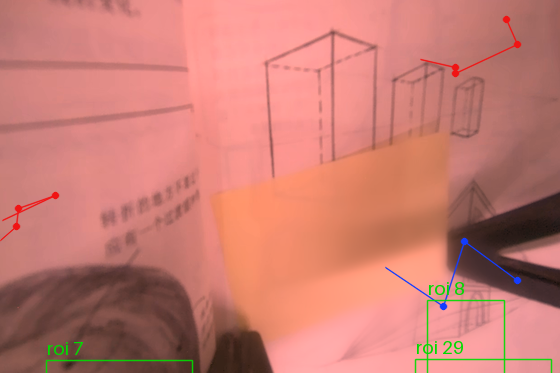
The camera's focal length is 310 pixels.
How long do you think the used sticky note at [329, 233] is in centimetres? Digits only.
8.0
